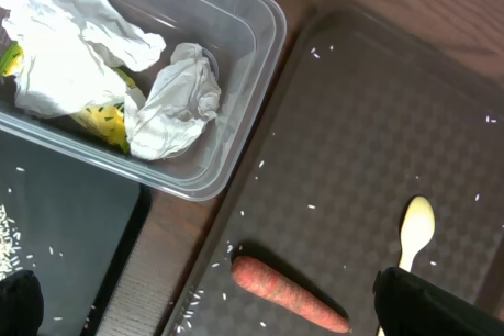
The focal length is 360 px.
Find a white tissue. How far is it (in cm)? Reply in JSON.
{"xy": [165, 126], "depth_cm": 26.0}
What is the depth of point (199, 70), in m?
0.277
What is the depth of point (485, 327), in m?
0.061
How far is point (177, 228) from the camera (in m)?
0.311
